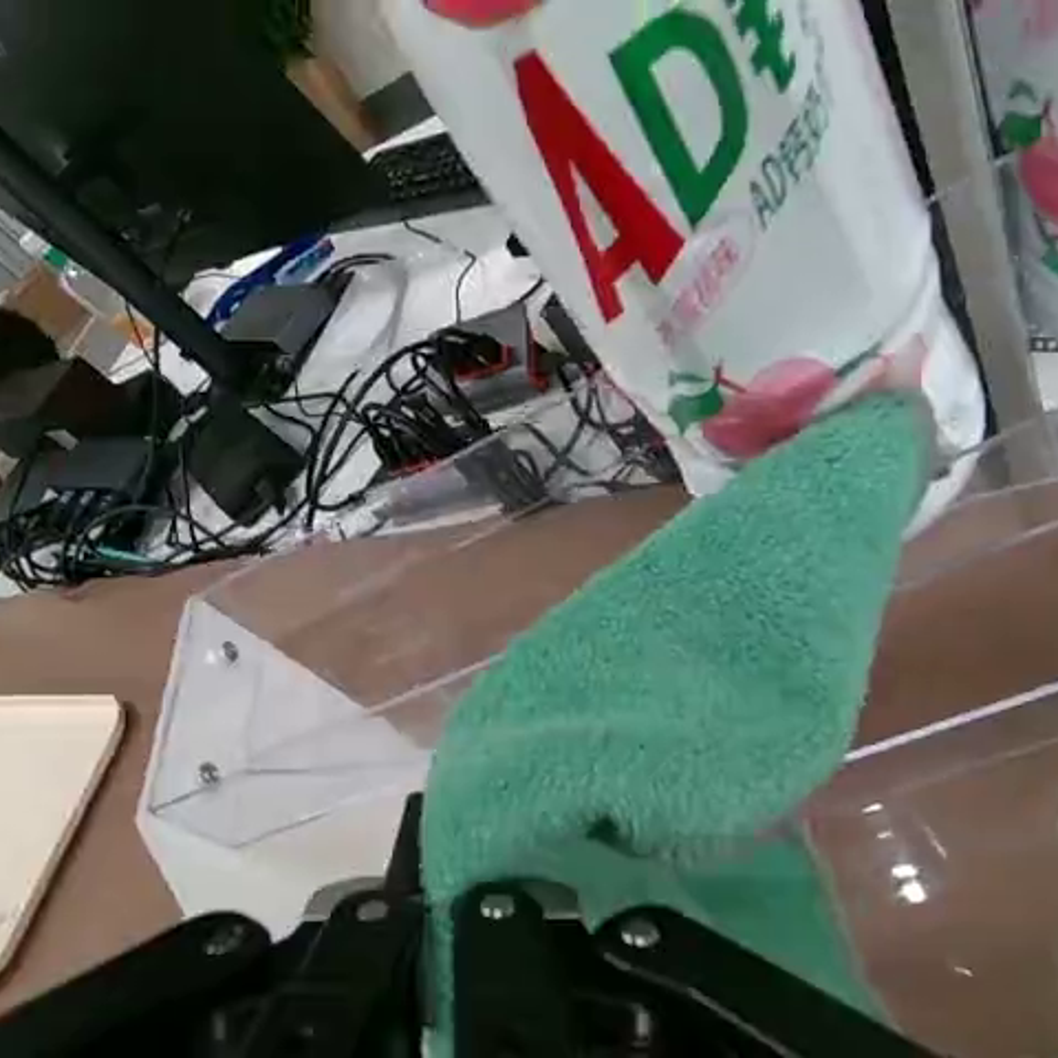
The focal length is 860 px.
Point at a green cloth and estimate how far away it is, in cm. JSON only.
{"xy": [627, 761], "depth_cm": 12.9}
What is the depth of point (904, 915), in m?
0.312
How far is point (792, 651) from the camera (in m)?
0.137
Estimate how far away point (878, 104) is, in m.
0.133
